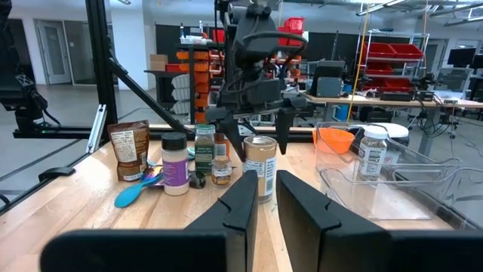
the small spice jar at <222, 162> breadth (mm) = 40
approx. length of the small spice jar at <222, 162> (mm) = 56
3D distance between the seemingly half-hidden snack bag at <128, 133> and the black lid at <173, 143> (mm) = 111
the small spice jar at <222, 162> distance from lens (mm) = 473
